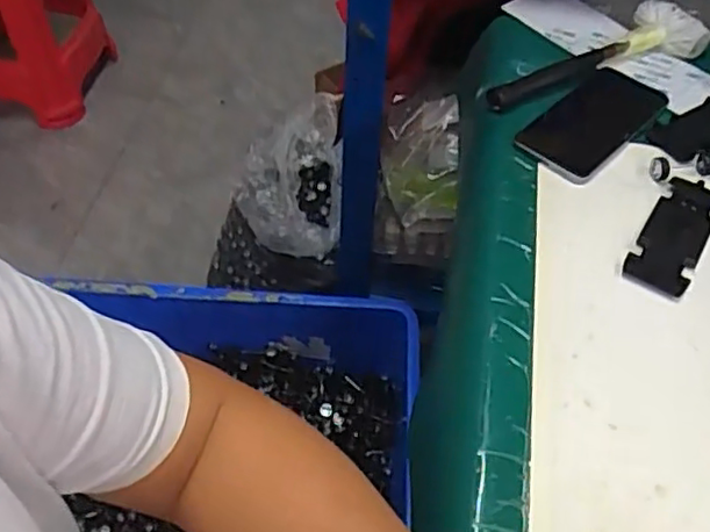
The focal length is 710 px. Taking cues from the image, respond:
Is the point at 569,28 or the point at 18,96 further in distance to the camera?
the point at 18,96

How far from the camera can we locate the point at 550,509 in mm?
410

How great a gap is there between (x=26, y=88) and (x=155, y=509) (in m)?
1.735

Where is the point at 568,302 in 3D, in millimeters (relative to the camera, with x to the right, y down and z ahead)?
(154, 26, 506)

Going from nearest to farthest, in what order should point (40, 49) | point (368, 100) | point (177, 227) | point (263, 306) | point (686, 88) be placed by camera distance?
point (686, 88) → point (368, 100) → point (263, 306) → point (177, 227) → point (40, 49)

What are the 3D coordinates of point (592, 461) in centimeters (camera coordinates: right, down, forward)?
(14.6, 12.0, 43.1)

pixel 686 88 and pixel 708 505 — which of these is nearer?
pixel 708 505

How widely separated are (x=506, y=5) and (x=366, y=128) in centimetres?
27.0

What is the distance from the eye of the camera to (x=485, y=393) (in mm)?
456

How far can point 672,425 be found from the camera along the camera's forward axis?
1.474 feet

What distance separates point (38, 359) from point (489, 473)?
0.862 ft

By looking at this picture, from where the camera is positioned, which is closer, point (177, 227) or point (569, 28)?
point (569, 28)

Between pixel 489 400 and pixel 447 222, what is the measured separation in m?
0.579

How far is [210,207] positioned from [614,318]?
1.360m

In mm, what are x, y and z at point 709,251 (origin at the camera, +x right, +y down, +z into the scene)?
(273, -11, 535)

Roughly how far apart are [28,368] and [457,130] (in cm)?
71.2

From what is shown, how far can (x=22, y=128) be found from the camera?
188.7cm

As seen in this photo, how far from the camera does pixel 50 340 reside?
28.8cm

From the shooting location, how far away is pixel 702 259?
0.527m

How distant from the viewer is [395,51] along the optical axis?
93.6 centimetres

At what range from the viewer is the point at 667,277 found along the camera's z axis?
20.47 inches

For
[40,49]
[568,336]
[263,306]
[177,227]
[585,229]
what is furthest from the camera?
[40,49]

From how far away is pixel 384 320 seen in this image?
41.70 inches
